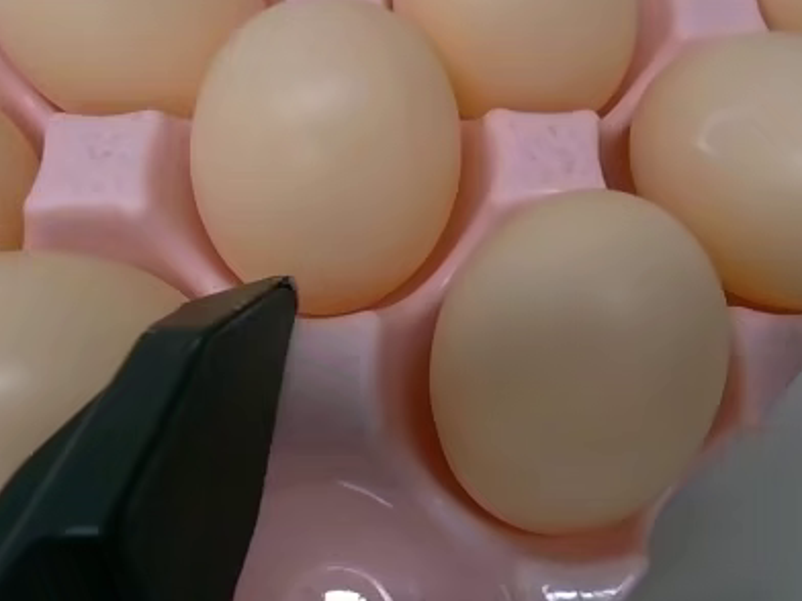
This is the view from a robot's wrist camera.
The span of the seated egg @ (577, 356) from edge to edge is 3.6 centimeters.
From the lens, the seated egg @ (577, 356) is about 9.1 centimeters away.
